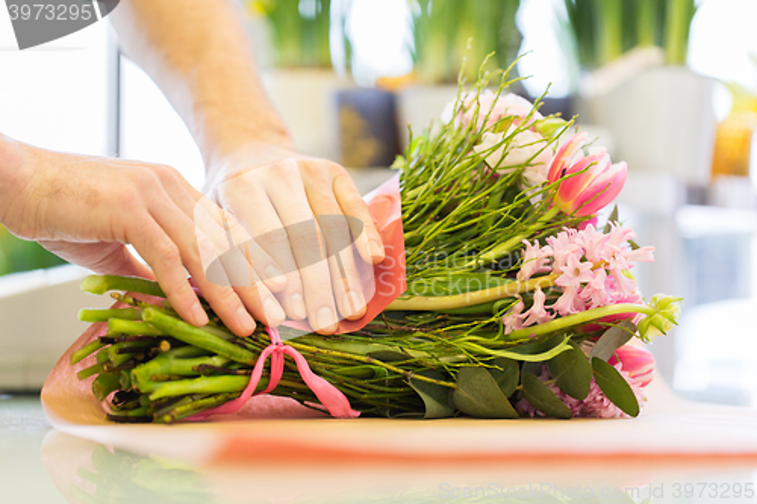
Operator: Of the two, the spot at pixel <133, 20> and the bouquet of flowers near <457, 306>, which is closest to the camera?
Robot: The bouquet of flowers near <457, 306>.
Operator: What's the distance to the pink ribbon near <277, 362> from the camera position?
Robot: 55.6 centimetres.
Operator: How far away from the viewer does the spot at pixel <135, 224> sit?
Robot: 54.0 centimetres.
